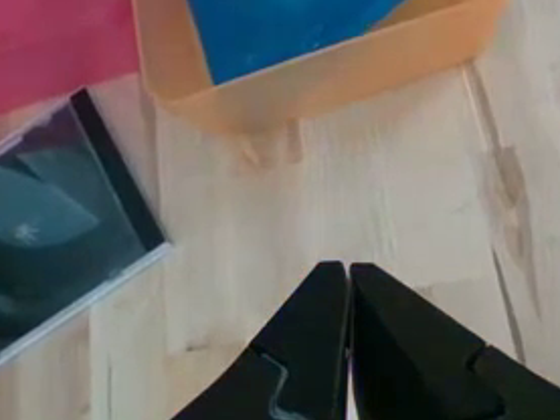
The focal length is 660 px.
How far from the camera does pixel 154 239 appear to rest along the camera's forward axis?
0.37 meters

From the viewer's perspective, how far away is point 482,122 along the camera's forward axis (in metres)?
0.34

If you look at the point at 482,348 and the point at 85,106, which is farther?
the point at 85,106

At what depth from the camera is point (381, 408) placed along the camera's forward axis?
8.2cm

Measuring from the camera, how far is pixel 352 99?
364mm

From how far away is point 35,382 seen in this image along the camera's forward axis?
0.37m

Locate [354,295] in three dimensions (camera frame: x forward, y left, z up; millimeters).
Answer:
(92, -10, -12)

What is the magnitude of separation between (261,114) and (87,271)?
0.440 ft

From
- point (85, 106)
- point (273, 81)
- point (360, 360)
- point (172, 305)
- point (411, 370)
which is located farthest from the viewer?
point (85, 106)

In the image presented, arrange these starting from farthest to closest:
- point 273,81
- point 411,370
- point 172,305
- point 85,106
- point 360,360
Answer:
1. point 85,106
2. point 172,305
3. point 273,81
4. point 360,360
5. point 411,370

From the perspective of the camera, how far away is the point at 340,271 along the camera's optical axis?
4.00 inches

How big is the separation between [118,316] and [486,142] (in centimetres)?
22.1

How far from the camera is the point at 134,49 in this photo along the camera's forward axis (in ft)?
1.28

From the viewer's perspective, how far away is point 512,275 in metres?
0.32

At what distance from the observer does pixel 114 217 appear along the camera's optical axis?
384 mm

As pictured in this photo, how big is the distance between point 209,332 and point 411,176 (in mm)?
135

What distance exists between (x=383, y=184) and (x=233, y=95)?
0.09 m

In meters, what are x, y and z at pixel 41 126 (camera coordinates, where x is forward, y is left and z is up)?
(0.418, 0.151, 0.053)

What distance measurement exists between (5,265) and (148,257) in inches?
3.67

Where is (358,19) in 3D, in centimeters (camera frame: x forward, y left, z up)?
(32.3, -3.9, 9.5)

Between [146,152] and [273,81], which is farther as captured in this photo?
[146,152]

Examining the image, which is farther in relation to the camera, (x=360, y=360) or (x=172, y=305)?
(x=172, y=305)

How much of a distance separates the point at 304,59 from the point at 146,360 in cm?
17.9
